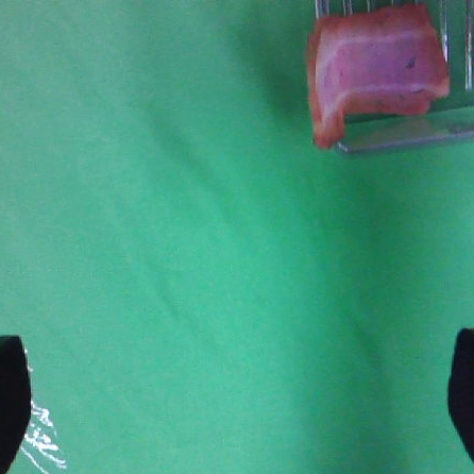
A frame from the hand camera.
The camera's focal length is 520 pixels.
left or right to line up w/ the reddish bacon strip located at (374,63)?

right

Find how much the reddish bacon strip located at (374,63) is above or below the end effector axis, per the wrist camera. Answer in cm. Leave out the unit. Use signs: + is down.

-5.8

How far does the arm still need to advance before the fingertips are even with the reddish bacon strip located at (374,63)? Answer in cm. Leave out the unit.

15.8

